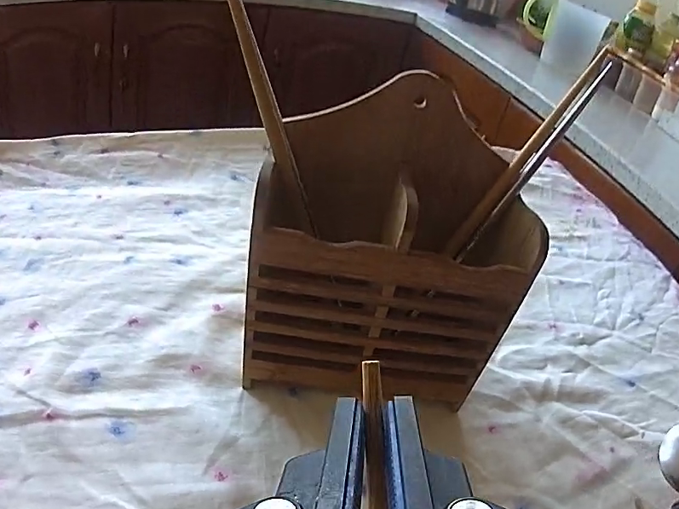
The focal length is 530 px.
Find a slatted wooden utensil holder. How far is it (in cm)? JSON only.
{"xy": [319, 293], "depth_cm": 26.6}
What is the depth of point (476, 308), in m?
0.278
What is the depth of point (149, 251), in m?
0.380
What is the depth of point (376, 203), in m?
0.300
